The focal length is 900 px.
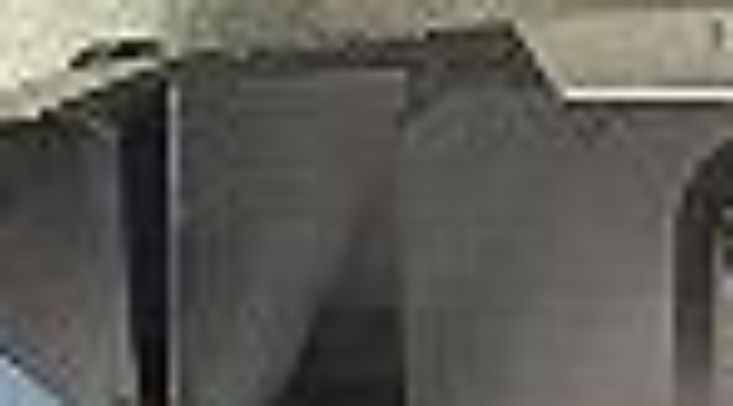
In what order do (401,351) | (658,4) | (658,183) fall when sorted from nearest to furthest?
(658,183), (401,351), (658,4)

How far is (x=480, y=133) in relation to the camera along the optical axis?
39.1cm

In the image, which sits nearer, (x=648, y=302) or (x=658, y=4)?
(x=648, y=302)

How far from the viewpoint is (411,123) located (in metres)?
0.407

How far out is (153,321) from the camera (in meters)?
0.549

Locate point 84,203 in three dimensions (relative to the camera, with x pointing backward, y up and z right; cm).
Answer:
(-54.2, 0.0, -17.5)

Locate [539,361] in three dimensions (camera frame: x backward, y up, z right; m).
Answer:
(-0.392, -0.068, 0.073)

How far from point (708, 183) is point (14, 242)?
1.425ft

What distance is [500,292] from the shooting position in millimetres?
397

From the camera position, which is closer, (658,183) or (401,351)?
(658,183)

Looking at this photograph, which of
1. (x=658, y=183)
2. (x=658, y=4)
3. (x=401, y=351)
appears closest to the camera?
(x=658, y=183)

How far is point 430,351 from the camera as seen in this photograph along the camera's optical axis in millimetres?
418

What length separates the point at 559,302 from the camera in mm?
384

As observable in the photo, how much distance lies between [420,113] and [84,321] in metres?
0.283

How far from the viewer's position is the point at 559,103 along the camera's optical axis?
37.1 centimetres

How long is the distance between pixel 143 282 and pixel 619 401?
0.961 feet

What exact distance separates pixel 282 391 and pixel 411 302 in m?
0.137

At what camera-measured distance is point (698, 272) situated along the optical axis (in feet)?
1.153

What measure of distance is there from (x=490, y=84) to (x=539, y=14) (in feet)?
0.860

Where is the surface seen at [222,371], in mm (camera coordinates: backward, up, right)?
(-541, -104, -88)

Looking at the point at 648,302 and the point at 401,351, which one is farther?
the point at 401,351

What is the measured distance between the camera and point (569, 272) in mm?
380

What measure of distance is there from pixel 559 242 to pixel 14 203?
36.9 cm
